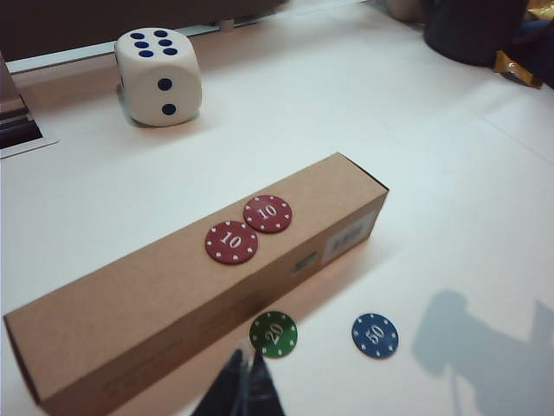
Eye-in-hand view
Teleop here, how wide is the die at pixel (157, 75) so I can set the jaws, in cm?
8.6 centimetres
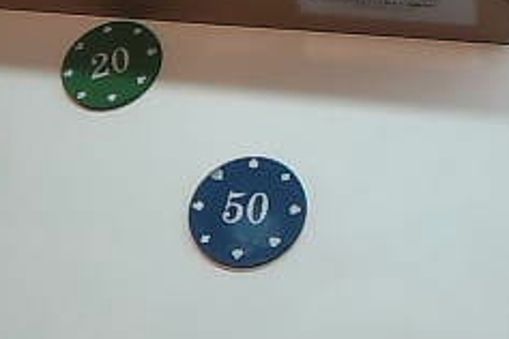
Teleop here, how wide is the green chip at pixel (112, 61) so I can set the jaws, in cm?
3.8 centimetres
